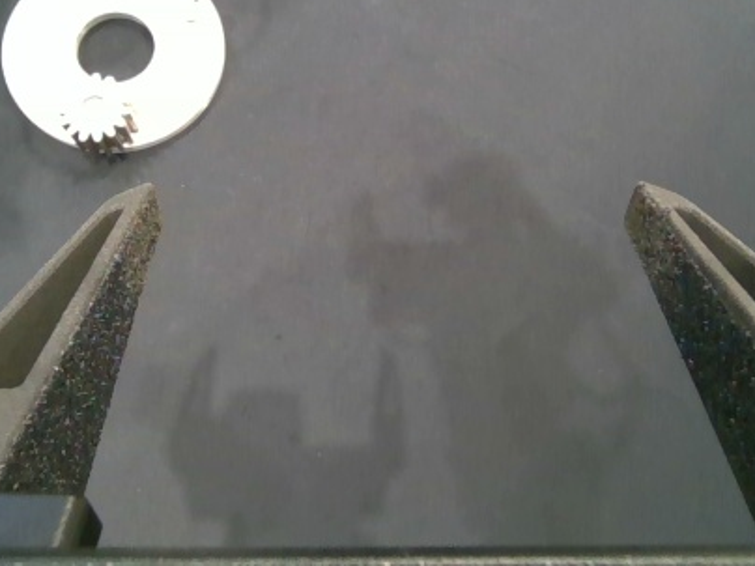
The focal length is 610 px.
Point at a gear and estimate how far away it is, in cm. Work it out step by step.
Location: (98, 124)
Edge pixels: (82, 102), (131, 142)
Size in the image = √((131 - 82)² + (142 - 102)²) = 63 px
Physical size ≈ 3.7 cm
Depth = focal length · physical size / size in the image = 610 · 3.7 / 63 = 35.8 cm
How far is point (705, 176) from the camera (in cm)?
41.2
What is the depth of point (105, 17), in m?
0.393
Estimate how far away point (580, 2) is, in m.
0.434
